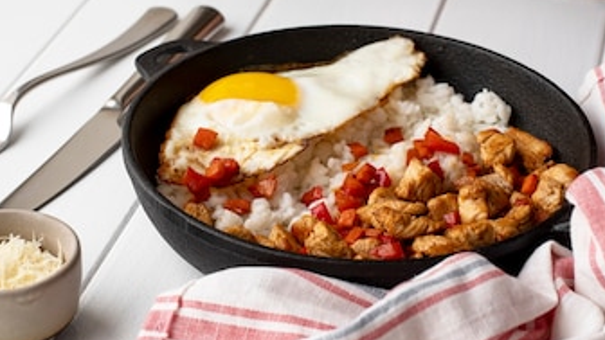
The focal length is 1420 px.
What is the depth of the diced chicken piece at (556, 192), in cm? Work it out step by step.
Edge pixels: (563, 163), (540, 220)
Real span ≈ 4.6 cm
Apparent span = √((563 − 540)² + (220 − 163)²) = 61 px
Distance = focal length × real span / apparent span = 1420 × 4.6 / 61 = 107.1 cm
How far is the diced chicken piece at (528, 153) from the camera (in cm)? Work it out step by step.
Edge pixels: (511, 127), (529, 173)
Real span ≈ 3.9 cm
Apparent span = √((529 − 511)² + (173 − 127)²) = 49 px
Distance = focal length × real span / apparent span = 1420 × 3.9 / 49 = 113.0 cm
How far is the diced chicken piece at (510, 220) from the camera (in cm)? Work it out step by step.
Edge pixels: (493, 228), (532, 209)
Real span ≈ 3.1 cm
Apparent span = √((532 − 493)² + (228 − 209)²) = 43 px
Distance = focal length × real span / apparent span = 1420 × 3.1 / 43 = 102.4 cm
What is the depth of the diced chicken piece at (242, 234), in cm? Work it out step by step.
Edge pixels: (224, 228), (257, 241)
Real span ≈ 2.6 cm
Apparent span = √((257 − 224)² + (241 − 228)²) = 35 px
Distance = focal length × real span / apparent span = 1420 × 2.6 / 35 = 105.5 cm
